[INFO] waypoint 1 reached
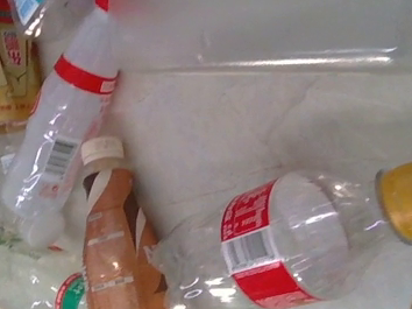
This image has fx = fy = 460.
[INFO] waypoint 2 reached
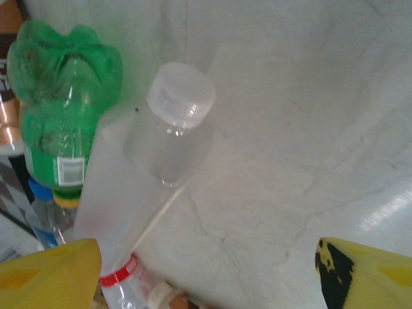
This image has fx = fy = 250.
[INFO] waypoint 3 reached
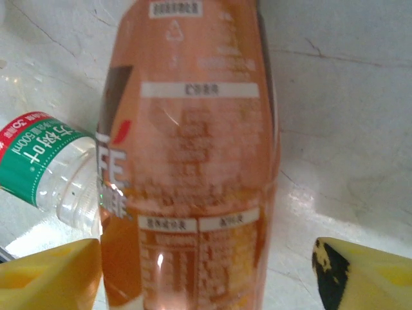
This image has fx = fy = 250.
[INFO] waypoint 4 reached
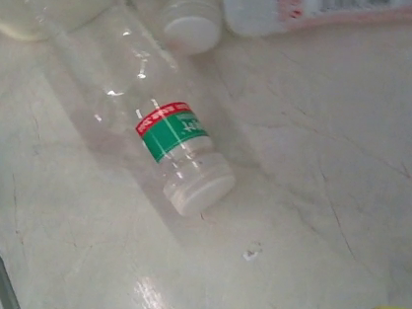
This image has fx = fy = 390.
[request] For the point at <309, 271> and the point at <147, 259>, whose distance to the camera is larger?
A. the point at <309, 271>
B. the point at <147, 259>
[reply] B
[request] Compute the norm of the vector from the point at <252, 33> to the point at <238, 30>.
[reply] 0.009 m
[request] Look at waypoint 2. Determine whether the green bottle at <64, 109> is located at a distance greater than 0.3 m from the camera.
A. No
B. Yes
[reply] A
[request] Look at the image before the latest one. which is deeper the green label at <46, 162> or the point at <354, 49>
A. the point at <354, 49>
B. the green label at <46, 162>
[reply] B
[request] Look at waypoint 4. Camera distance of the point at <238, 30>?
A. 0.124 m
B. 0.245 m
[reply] B
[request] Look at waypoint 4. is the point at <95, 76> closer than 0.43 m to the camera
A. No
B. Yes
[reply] B
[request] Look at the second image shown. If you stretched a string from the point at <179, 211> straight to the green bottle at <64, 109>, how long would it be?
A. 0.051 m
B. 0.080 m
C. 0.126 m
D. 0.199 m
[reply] C
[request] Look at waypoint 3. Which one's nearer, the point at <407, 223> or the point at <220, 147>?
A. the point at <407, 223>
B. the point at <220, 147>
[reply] B
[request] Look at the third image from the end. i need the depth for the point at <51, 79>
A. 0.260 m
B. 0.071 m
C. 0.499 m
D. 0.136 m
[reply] D
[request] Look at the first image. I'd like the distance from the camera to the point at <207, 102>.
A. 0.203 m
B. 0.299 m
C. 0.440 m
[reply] B
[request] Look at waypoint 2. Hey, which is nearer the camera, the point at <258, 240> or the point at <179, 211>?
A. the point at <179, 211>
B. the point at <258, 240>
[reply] B
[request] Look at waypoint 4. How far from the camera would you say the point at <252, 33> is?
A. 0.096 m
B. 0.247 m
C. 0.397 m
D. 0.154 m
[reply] B
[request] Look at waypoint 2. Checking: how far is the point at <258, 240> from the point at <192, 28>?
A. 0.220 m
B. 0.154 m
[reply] B
